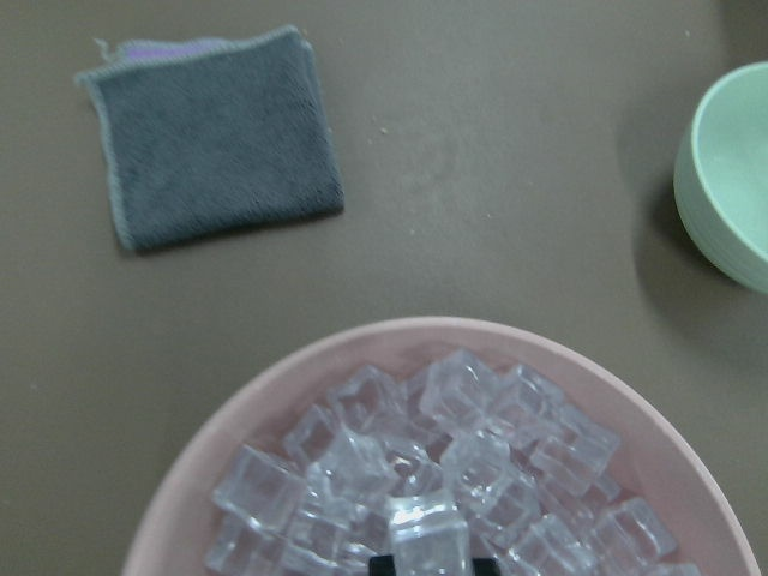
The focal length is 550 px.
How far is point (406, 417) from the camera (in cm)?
21.4
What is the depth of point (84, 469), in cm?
26.3
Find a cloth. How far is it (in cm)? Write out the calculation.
Position in the image: (216, 131)
Opposite edges: (102, 150), (322, 105)
Span in the image = √((322 - 102)² + (150 - 105)²) = 225 px
True span ≈ 12.7 cm
Distance = focal length × true span / span in the image = 550 × 12.7 / 225 = 31.0 cm
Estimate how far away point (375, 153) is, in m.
0.332
